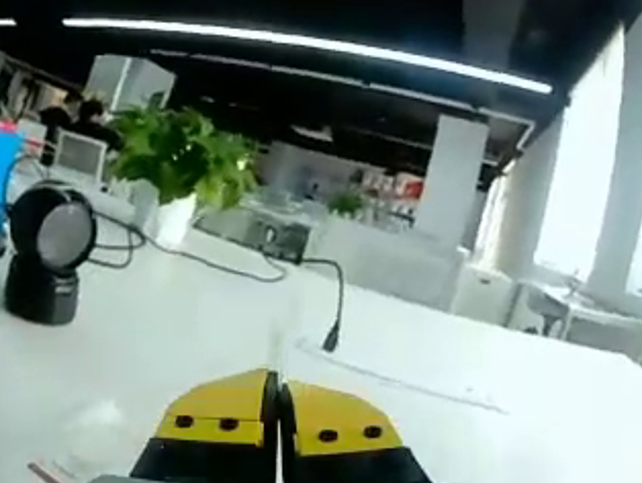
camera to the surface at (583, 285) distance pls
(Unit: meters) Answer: 2.285 meters.
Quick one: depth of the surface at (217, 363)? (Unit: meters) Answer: 0.433 meters.
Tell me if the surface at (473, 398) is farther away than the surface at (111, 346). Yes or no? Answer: Yes.
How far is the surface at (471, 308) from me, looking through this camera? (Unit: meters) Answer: 2.870 meters.
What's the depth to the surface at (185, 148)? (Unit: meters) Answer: 0.867 meters.
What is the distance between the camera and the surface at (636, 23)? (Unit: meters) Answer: 1.972 meters.
